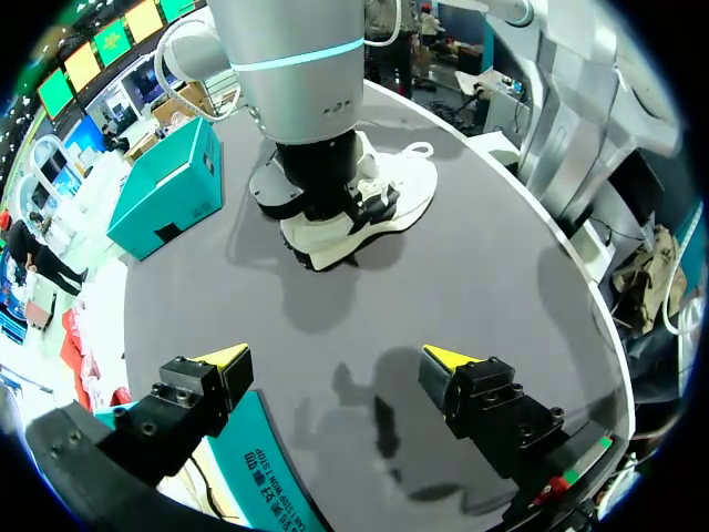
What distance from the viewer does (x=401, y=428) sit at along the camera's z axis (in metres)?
0.245

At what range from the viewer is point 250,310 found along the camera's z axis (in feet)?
1.159

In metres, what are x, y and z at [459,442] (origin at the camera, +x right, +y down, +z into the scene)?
(0.154, 0.242, 0.219)

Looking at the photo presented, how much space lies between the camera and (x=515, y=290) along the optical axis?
0.999ft

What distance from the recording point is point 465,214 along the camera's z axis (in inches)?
15.15

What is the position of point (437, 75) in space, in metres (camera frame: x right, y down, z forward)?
(1.334, -2.735, 2.396)

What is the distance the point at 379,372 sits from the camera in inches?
11.28

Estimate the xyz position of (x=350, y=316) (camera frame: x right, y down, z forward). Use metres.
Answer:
(0.007, 0.075, 0.330)

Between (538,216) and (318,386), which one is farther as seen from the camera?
(538,216)

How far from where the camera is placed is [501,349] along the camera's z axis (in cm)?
26.9

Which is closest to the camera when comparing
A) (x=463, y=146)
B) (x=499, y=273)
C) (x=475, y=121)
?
(x=499, y=273)

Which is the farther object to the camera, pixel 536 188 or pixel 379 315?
pixel 536 188

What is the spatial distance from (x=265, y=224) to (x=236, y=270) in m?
0.107

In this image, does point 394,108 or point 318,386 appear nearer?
point 318,386

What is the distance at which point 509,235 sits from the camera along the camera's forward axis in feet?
1.155

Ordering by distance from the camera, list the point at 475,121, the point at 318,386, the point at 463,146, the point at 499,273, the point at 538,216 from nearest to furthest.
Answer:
the point at 318,386, the point at 499,273, the point at 538,216, the point at 463,146, the point at 475,121

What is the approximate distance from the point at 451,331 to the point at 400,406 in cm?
12.4

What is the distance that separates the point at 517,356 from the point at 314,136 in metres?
0.378

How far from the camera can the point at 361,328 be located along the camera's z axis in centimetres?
31.9

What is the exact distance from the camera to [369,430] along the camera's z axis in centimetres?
25.0

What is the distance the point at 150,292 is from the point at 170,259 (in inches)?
3.71

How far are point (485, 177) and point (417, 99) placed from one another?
8.068ft

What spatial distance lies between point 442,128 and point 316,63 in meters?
0.577
